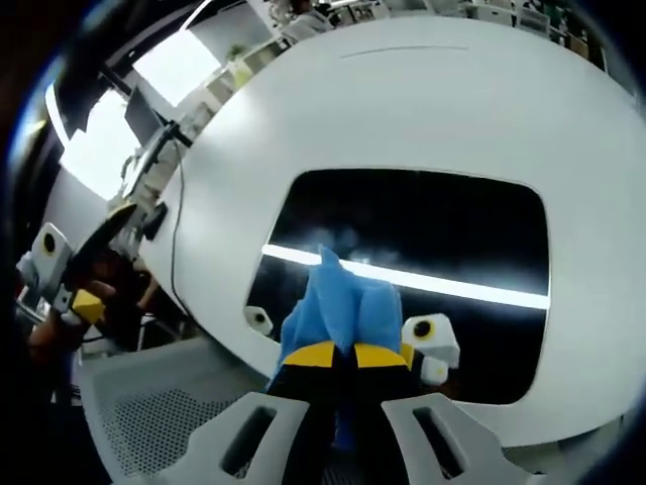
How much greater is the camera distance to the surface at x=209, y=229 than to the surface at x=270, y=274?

Estimated 3.0 in.

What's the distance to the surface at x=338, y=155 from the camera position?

Roughly 8.0 in from the viewpoint.

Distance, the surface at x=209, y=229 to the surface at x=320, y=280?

Estimated: 8.2 in.

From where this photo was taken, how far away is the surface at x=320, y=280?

The depth is 4.8 in.

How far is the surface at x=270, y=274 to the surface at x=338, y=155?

I'd say 5.3 in.

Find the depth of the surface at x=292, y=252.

About 6.9 in from the camera.

